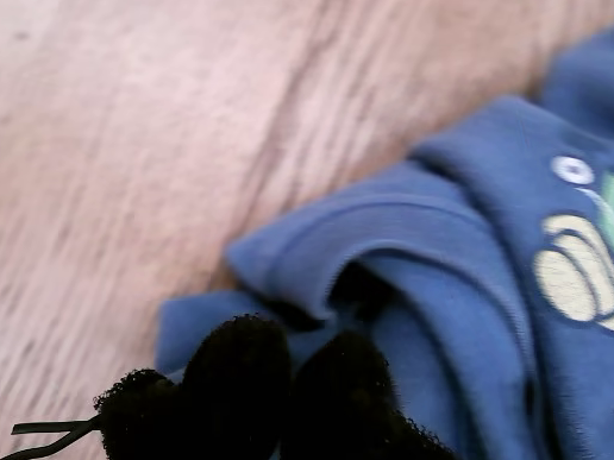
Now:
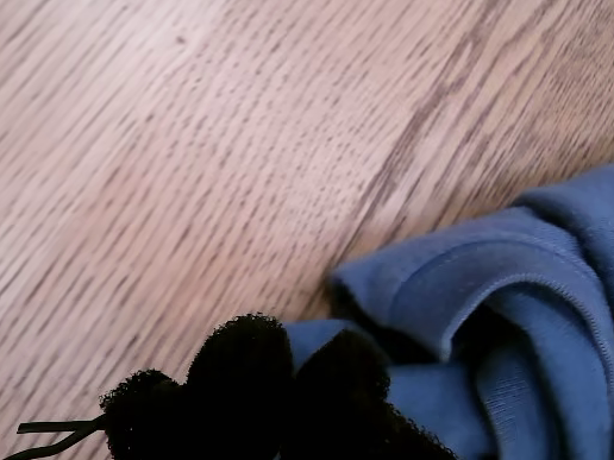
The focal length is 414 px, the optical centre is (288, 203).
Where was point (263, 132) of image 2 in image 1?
[131, 117]
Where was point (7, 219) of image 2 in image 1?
out of view
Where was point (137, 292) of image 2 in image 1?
[24, 299]
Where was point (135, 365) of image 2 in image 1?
[35, 370]
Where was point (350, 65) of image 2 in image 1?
[214, 35]
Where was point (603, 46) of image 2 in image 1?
out of view
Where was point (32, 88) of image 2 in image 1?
out of view
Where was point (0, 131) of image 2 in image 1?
out of view
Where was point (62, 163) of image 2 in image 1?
out of view
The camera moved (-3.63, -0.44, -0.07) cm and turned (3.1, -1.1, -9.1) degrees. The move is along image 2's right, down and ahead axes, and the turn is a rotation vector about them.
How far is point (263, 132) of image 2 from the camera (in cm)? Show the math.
Match in image 1: (131, 117)
Lens distortion: small
With the camera's turn undone = (131, 117) rotated by (-3.1, 1.1, 9.1) degrees = (155, 118)
Parallax in x = 155 - 263 = -108 px
Pixels from centre = 155 - 288 = -133 px
Depth = (focal length × move right - pixels from centre × move ahead) / parallax = (414 × (-3.63) - (-133) × (-0.07)) / (-108) = (-1502.82 - 9.31) / (-108) = -1512.13 / (-108) = 14.0 cm
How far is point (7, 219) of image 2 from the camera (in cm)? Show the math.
Match in image 1: out of view, so can't triangulate
Estimated depth ≈ 12.2 cm
